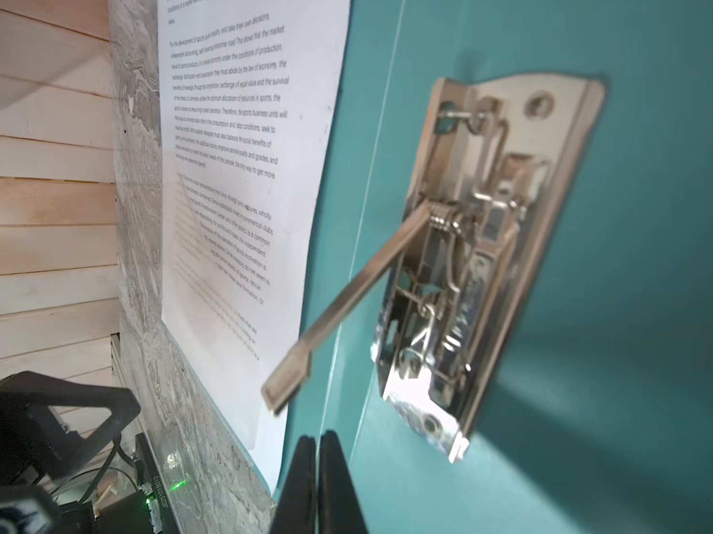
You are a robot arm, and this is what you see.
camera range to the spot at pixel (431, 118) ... 0.089 metres.
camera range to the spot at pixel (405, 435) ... 0.115 metres.
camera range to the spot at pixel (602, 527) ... 0.081 metres.
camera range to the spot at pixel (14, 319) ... 0.437 metres.
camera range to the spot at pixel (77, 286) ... 0.484 metres.
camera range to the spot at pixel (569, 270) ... 0.080 metres.
